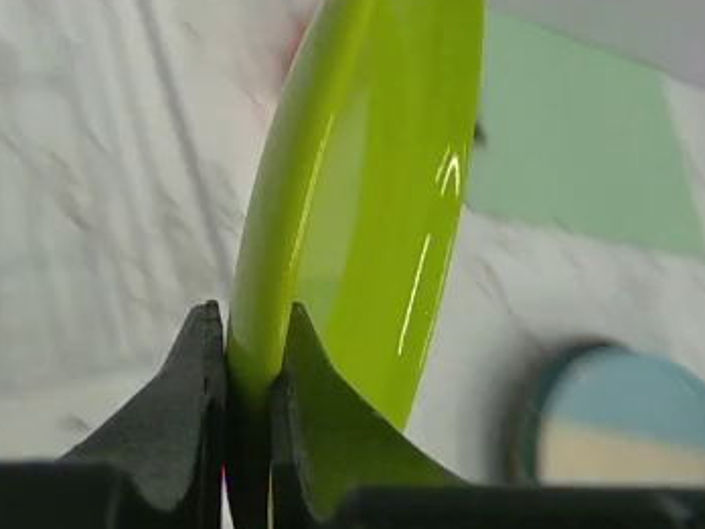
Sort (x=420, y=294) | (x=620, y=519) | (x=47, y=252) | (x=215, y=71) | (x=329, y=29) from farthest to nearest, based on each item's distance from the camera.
1. (x=215, y=71)
2. (x=47, y=252)
3. (x=420, y=294)
4. (x=329, y=29)
5. (x=620, y=519)

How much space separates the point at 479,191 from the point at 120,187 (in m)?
0.296

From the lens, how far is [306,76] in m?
0.113

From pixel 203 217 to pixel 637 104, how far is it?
1.661 ft

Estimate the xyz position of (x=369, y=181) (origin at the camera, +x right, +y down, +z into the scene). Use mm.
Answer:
(4, -21, 197)

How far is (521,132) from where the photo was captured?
2.305 ft

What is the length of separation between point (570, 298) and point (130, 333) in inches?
14.50

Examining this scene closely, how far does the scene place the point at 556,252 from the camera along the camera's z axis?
0.675 m

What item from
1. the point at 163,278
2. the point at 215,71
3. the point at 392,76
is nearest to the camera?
the point at 392,76

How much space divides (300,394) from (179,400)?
0.58 inches

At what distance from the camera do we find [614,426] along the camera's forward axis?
0.631 meters

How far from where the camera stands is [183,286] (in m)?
0.481

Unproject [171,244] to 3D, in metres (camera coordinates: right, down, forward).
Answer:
(-0.113, -0.013, 0.487)

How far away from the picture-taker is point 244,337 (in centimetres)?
10.8

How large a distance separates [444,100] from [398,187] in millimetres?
25

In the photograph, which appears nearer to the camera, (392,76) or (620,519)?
(620,519)

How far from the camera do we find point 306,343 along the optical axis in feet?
0.383

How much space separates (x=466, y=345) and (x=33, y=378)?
30.6 cm

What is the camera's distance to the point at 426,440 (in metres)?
0.539

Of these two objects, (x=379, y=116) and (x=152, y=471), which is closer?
(x=152, y=471)

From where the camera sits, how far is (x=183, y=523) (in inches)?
1.70

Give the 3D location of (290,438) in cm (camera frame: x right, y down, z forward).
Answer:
(-0.7, 1.8, 8.4)

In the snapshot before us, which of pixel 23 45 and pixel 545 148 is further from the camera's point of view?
pixel 545 148
